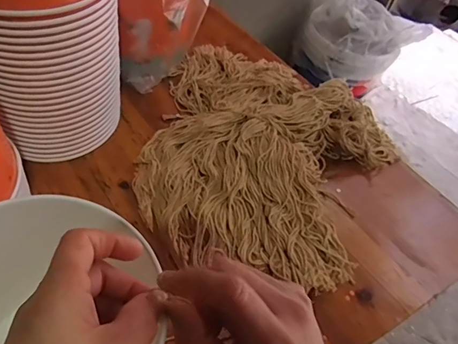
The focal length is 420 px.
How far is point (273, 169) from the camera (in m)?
0.479
